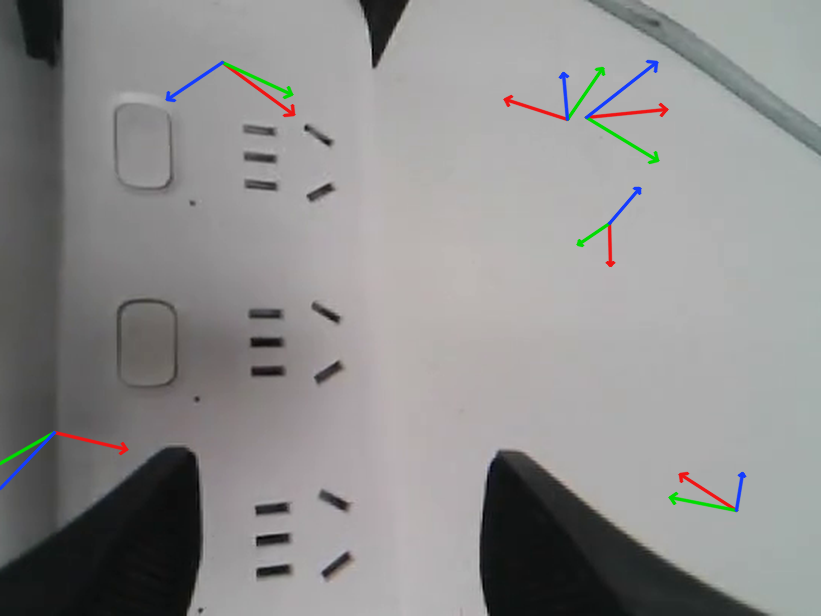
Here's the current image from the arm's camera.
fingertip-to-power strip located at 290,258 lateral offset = Left: 1.0 cm
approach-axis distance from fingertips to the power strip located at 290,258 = 5.9 cm
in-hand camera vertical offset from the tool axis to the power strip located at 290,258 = Up: 3.2 cm
